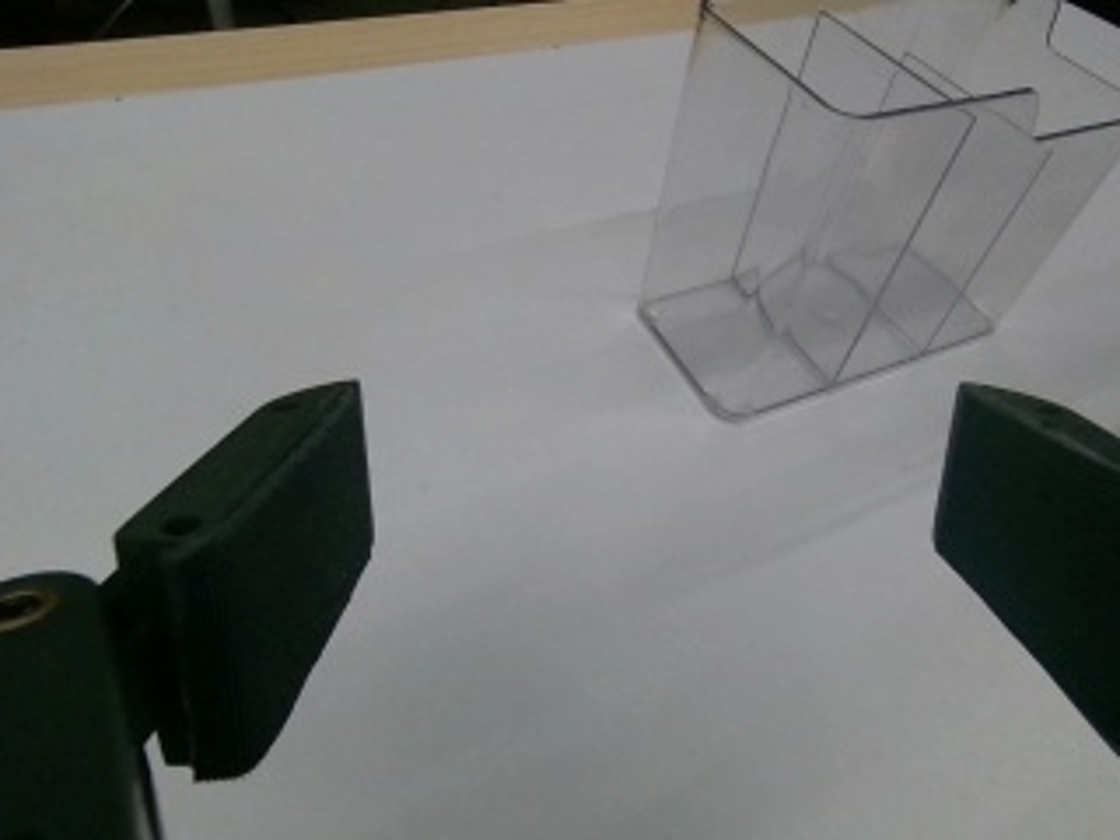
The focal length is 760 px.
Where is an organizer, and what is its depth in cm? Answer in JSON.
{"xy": [901, 145], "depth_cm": 16.9}
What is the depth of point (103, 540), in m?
0.182
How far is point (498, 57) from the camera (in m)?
0.369
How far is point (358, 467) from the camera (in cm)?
9.6
